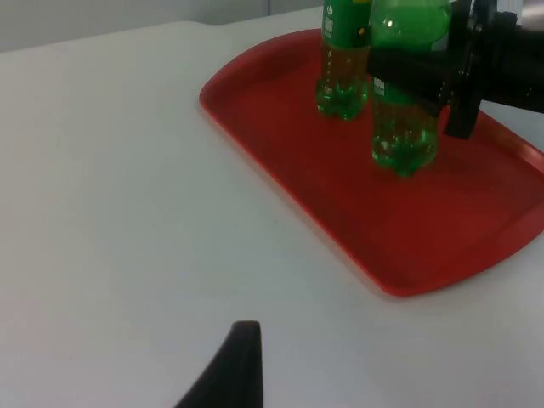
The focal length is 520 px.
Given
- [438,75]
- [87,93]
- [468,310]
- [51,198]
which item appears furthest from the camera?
[87,93]

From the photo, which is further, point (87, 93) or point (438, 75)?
point (87, 93)

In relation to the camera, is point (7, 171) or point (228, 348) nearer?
point (228, 348)

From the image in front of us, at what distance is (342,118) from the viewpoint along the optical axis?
605 mm

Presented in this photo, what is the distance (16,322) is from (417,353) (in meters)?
0.326

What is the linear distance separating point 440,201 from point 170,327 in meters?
0.291

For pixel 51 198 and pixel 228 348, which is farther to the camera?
pixel 51 198

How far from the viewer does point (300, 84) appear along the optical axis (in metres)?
0.650

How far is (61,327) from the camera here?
0.427 meters

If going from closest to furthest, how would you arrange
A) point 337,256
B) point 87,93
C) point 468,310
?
point 468,310 → point 337,256 → point 87,93

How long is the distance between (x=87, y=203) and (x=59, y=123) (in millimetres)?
133

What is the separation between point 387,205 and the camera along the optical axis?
0.522 metres

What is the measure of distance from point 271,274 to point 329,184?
0.419ft

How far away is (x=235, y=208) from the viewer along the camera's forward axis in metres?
0.515

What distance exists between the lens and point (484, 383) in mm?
407

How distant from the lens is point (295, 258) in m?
0.478

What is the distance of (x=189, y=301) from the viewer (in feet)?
1.463

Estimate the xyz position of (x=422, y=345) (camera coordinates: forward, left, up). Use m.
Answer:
(0.425, -0.119, -0.107)

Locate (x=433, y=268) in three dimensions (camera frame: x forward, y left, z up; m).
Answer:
(0.474, -0.143, -0.050)

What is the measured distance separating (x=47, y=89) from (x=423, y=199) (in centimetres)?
45.6

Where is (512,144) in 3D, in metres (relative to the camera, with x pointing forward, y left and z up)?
(0.577, -0.261, 0.075)

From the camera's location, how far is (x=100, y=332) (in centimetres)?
42.5

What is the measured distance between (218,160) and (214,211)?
0.237 ft
